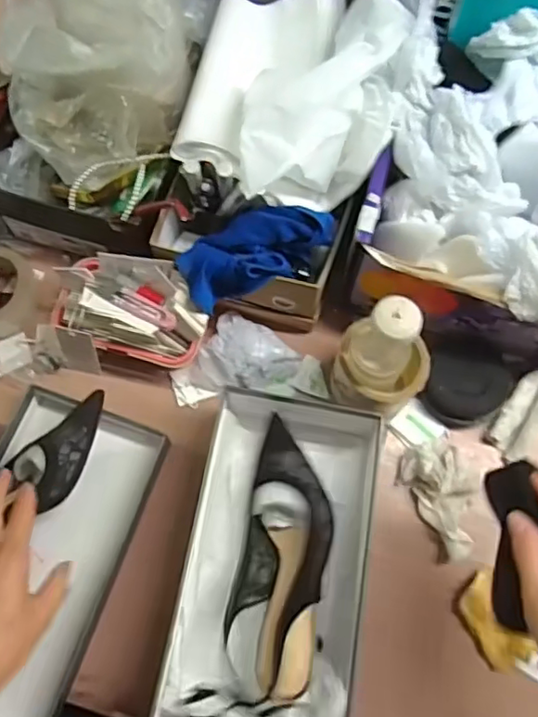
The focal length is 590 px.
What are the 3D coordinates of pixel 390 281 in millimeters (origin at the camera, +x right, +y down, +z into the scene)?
(123, -79, 599)

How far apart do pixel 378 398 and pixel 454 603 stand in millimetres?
210

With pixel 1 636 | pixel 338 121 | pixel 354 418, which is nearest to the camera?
pixel 1 636

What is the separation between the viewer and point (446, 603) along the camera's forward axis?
23.44 inches

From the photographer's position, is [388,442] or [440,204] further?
[388,442]

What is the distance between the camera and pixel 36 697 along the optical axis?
53.5 cm

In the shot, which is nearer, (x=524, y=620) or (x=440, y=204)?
(x=524, y=620)

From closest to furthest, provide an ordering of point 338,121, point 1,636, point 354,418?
point 1,636 < point 338,121 < point 354,418

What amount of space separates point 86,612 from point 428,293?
457mm

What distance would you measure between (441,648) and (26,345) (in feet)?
1.758

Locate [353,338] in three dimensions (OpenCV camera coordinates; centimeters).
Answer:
(8.2, -2.1, 57.5)

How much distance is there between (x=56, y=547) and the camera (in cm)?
55.5

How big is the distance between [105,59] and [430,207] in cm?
34.4

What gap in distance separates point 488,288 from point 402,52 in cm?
24.6

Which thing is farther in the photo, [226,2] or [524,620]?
[226,2]

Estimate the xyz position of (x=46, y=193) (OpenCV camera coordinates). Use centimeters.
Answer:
(-27.0, -20.1, 68.5)

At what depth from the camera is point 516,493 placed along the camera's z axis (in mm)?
472

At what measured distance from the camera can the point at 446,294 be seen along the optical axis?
0.579 m

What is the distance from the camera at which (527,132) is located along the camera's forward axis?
1.946 feet

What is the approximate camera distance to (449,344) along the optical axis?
65.6 cm

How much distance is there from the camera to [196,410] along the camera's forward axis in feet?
2.142

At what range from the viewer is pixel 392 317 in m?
0.494

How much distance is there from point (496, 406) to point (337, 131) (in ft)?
1.040
